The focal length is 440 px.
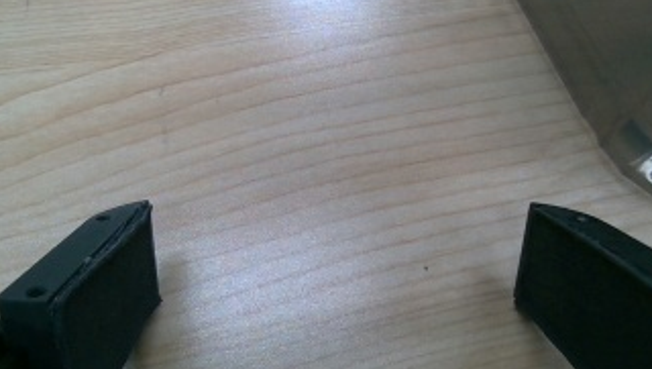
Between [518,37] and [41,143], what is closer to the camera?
[41,143]

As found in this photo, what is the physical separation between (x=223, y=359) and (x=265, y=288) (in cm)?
1.8

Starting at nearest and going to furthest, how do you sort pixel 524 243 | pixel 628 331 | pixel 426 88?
pixel 628 331 < pixel 524 243 < pixel 426 88

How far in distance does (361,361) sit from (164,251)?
52mm

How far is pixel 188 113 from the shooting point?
0.403ft

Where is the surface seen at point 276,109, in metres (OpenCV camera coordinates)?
(-0.014, -0.021, 0.126)

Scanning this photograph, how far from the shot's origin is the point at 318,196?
0.11m

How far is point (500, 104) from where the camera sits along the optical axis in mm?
131

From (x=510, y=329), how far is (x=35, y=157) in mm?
125

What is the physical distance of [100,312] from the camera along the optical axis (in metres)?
0.07

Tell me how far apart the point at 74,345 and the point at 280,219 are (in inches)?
2.25

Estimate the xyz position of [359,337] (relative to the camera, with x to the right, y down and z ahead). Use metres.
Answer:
(0.007, 0.033, 0.096)

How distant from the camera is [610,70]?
139 mm

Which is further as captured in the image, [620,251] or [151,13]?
[151,13]

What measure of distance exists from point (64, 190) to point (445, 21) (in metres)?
0.12

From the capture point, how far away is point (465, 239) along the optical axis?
0.11 m

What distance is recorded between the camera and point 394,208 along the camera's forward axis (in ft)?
0.37

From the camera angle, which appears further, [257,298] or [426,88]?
[426,88]

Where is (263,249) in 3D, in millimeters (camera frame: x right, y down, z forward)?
(-15, 16, 104)

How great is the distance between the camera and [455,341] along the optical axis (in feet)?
0.32

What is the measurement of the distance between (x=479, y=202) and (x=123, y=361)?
0.09m

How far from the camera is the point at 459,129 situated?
4.95 inches

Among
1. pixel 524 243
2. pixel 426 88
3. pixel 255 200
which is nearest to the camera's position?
pixel 524 243
